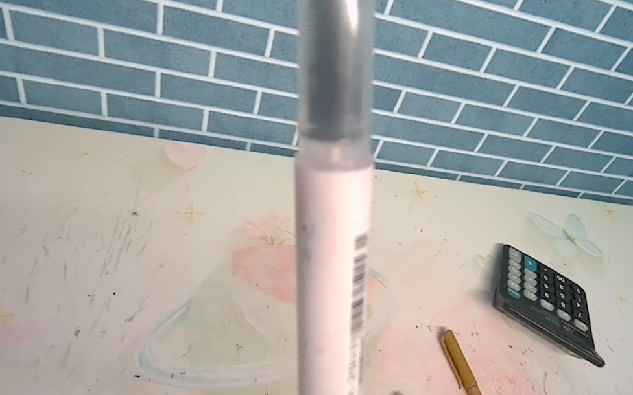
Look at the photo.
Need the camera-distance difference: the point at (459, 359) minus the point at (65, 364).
9.1 centimeters
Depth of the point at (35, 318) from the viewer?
39.7 centimeters
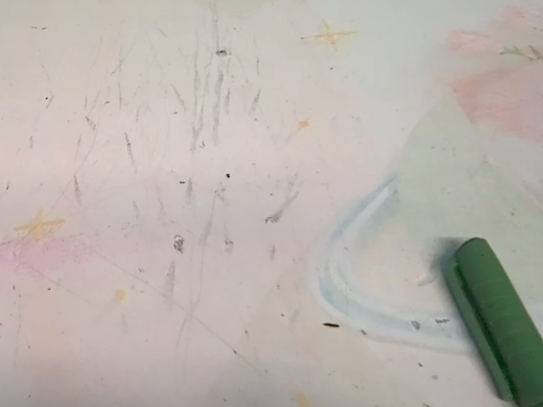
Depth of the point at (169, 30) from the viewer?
34.0 centimeters
